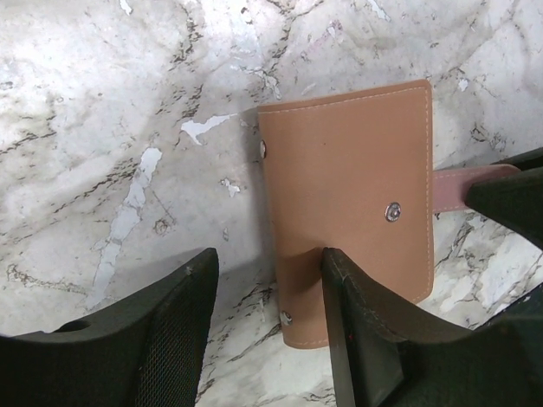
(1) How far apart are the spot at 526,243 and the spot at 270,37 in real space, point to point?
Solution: 8.1 inches.
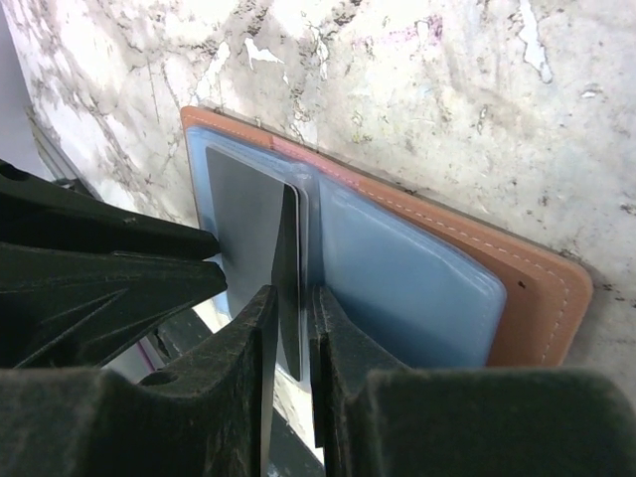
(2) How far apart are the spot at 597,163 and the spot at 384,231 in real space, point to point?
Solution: 2.0 inches.
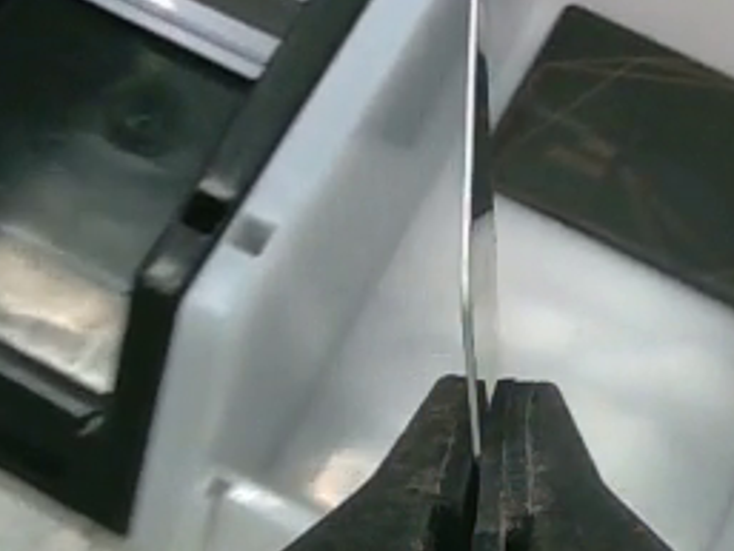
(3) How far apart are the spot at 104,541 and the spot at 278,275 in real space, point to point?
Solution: 3.8 inches.
